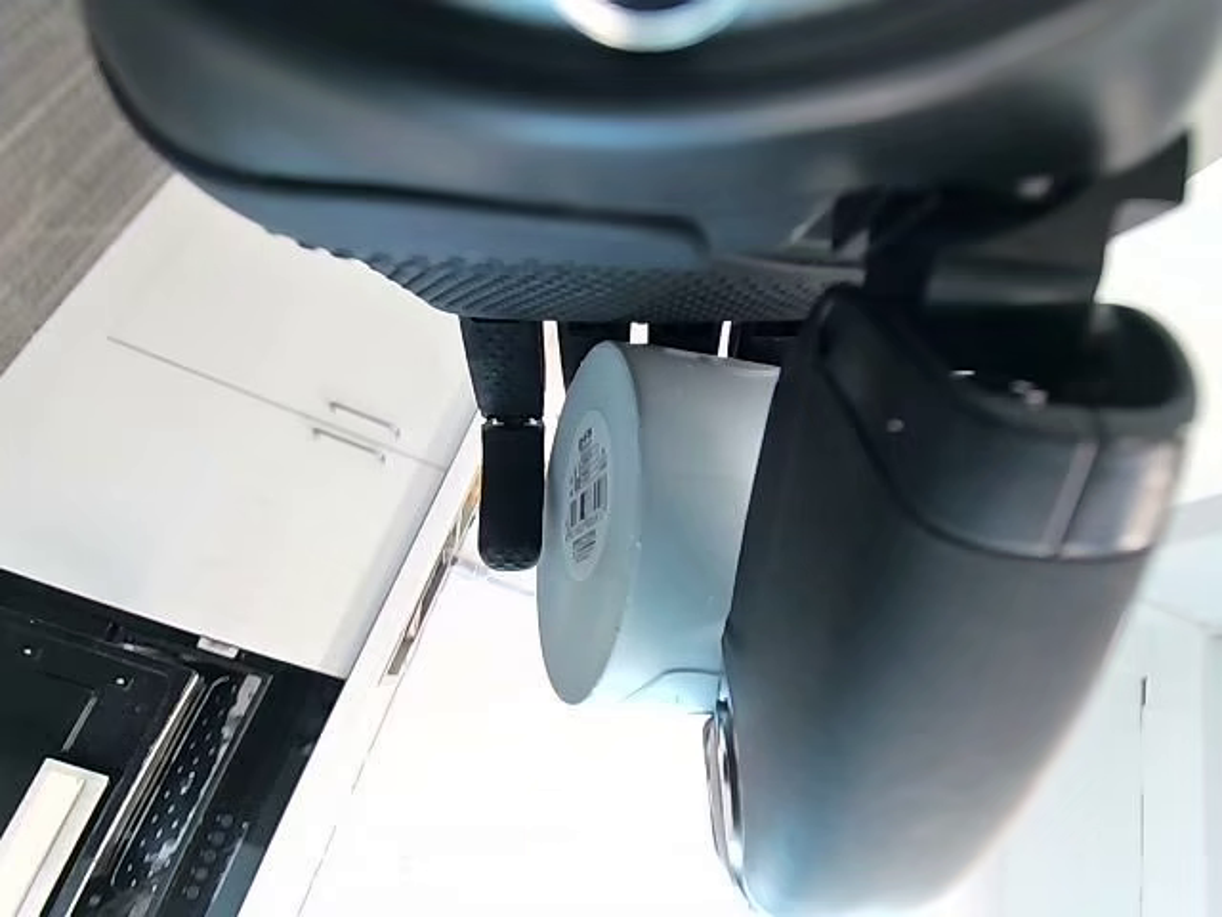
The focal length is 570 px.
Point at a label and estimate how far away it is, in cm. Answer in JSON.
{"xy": [587, 469], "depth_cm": 10.8}
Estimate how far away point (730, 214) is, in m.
0.050
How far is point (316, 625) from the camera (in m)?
0.965
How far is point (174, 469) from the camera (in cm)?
96.6
